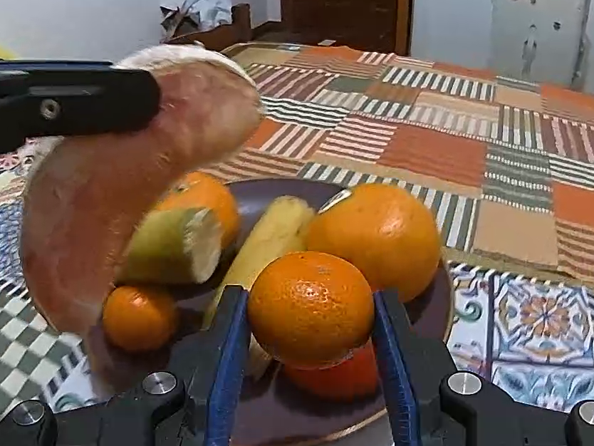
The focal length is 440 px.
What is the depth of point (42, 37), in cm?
125.5
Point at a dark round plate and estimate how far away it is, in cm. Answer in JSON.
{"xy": [277, 417], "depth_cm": 16.8}
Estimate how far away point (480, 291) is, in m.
0.245
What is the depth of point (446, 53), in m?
1.938
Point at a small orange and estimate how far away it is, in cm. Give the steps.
Location: (309, 305)
Endpoints: (248, 309), (373, 309)
Span in the image = 373 - 248 = 125 px
True span ≈ 3.2 cm
Depth = focal length · true span / span in the image = 440 · 3.2 / 125 = 11.3 cm
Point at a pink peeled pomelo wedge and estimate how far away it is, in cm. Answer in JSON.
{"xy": [91, 189], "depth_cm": 11.6}
